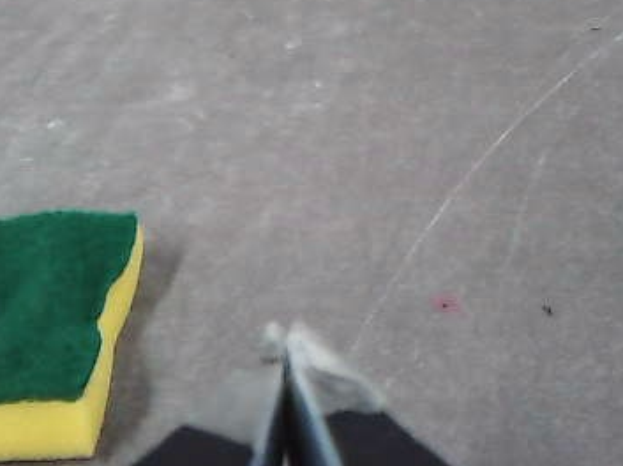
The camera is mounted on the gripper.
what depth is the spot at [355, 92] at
46.0 centimeters

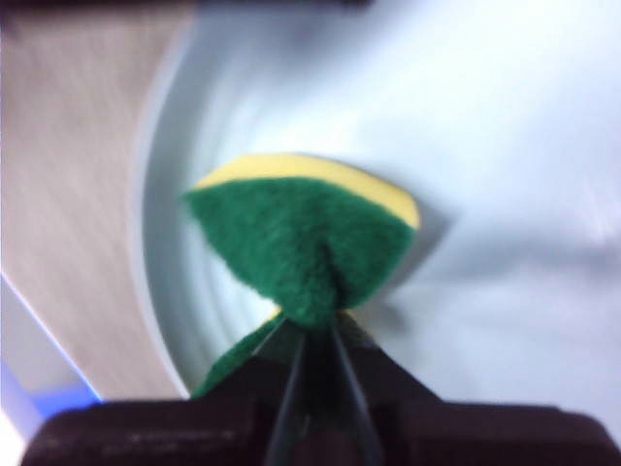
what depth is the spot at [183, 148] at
18.1 centimeters

